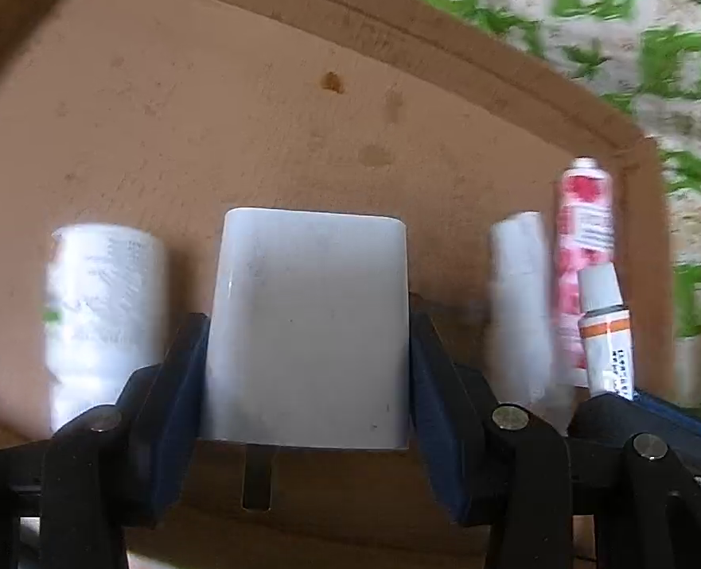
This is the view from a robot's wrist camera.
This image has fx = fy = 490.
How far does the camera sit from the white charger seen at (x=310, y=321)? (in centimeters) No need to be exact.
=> roughly 11 centimeters
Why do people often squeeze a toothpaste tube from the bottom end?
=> To get all the paste out
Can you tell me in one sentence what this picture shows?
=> Black gripper fingers are holding a smooth white block-shaped object above a brown box that has a few white and pink containers in it.
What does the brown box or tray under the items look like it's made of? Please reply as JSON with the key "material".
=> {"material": "cardboard"}
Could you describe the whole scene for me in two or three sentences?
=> A gripper with dark fingers holds a plain white, rounded-edge object in the middle of the view. To the left is a white cylindrical container, and to the right are a white item, a pink-and-white tube and a small tube with an orange stripe. They sit in a brown box, with a green and white surface visible beyond its edge.
